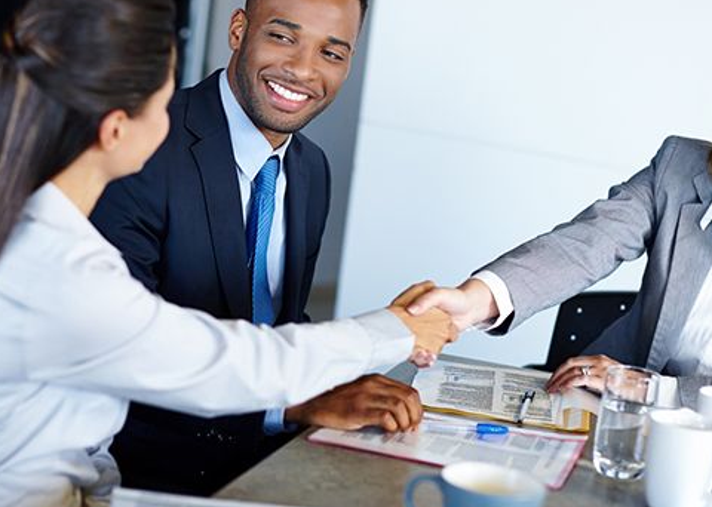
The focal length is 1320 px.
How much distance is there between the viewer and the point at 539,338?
12.6ft

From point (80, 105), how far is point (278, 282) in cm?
96

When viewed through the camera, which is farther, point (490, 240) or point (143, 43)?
point (490, 240)

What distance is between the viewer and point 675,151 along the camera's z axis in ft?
7.83

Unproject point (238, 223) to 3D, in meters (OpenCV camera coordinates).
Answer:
(-0.19, -0.05, 2.18)

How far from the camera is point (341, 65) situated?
242 centimetres

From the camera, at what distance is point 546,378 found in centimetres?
207

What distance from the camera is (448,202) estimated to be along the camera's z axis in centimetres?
384

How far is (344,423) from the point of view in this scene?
1686mm

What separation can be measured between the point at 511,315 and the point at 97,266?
94 cm

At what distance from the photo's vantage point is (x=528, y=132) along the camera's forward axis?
12.4 ft

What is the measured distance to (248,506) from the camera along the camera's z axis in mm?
1332

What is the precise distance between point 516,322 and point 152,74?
35.1 inches

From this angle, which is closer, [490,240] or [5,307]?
[5,307]

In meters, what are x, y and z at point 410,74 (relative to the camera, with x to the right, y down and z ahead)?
(0.16, -0.52, 3.82)

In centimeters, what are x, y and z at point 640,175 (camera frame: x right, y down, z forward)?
(52, -14, 240)

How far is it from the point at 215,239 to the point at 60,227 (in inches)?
30.8

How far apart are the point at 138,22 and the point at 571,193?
2.48m

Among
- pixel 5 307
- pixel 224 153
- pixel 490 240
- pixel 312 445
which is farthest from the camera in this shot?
pixel 490 240

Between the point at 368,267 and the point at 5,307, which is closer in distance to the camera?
the point at 5,307

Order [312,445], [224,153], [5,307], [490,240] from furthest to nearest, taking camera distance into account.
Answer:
[490,240] > [224,153] > [312,445] > [5,307]

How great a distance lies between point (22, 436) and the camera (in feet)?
4.68

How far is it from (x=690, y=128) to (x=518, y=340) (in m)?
0.78
